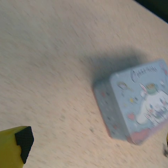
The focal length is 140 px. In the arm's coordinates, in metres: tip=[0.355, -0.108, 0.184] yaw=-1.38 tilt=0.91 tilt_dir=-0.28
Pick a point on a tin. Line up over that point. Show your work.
Tin: pixel (142, 101)
Going straight down, the gripper lands at: (49, 129)
Error right in the picture ≈ 0.147 m
Error up in the picture ≈ 0.051 m
Picture right, in the arm's axes = (cos(yaw), sin(yaw)) = (cos(-1.38), sin(-1.38)) = (0.190, -0.982)
Picture up, in the arm's axes = (-sin(yaw), cos(yaw)) = (0.982, 0.190)
Move = error right × picture right + error up × picture up = 0.147 × (0.190, -0.982) + 0.051 × (0.982, 0.190) = (0.078, -0.135) m
Target = tip + move = (0.355, -0.108) + (0.078, -0.135) = (0.433, -0.243) m
Length of the move = √(0.078² + (-0.135)²) = 0.156 m
Lined up before moving (within 0.02 m)? 0.156 ≥ 0.02, so no
